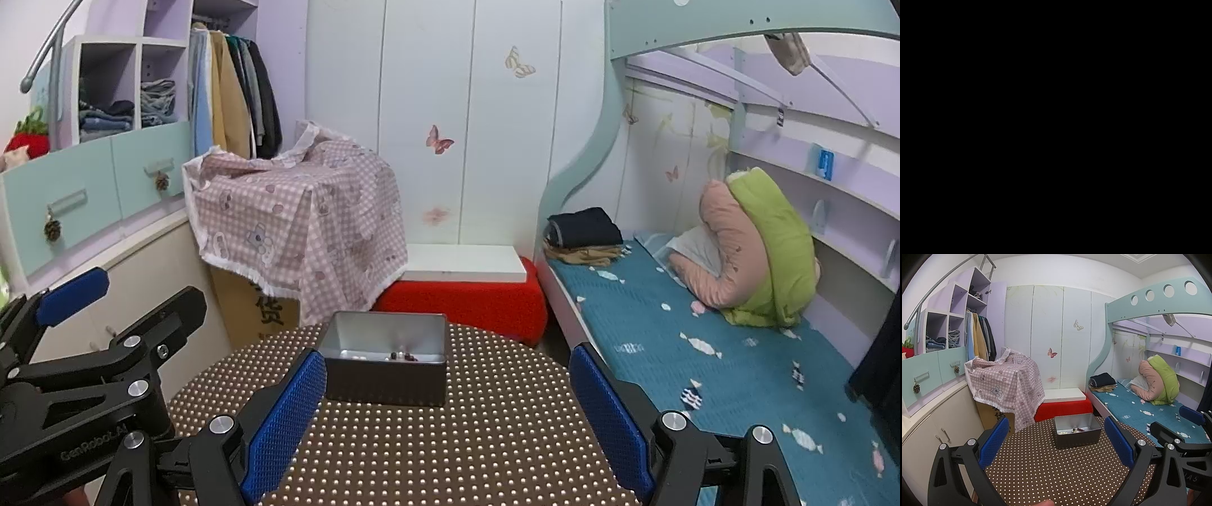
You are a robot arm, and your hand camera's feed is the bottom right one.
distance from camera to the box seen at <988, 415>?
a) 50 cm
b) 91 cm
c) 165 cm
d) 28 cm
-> b)
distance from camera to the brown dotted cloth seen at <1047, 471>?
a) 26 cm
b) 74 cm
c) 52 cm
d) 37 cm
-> a)
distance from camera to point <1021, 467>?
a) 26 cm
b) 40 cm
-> a)
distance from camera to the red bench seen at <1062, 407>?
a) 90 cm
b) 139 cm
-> b)
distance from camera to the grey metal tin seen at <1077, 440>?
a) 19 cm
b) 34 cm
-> b)
